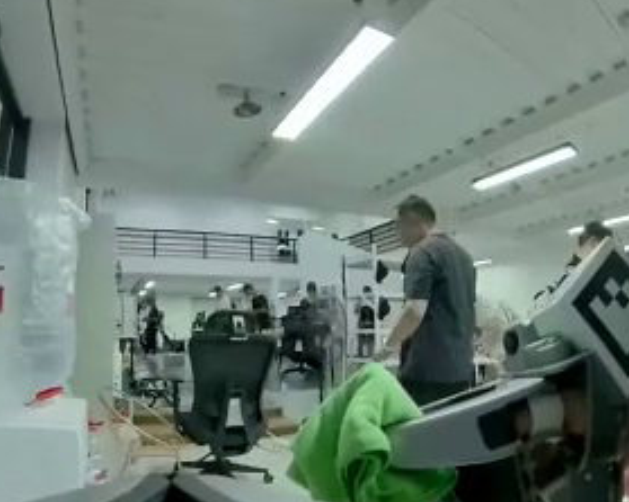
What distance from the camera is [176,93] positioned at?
8.335ft

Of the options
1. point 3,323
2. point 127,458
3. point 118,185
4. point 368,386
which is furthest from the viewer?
point 118,185

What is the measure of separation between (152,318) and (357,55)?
3534 mm

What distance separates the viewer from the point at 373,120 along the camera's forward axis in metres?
3.369

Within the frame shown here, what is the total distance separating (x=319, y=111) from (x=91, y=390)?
8.216 feet

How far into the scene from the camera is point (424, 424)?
0.618ft

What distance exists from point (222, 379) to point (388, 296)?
282.4cm

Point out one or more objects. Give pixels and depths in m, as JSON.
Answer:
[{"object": "dispenser", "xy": [14, 455], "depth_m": 0.381}]

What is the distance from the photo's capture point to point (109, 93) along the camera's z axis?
2.304 meters

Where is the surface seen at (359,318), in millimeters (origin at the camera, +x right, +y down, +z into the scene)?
(564, 803, 4301)

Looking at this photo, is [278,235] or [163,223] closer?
[163,223]

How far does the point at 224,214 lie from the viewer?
15.262ft

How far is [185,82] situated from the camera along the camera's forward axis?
243.8 centimetres

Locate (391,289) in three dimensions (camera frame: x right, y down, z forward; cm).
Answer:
(98.4, 47.1, 460.9)

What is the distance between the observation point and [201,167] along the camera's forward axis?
12.627 ft

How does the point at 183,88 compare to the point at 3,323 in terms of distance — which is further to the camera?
the point at 183,88

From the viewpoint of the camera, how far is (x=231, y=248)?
4575 millimetres

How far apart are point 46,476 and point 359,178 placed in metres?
4.596
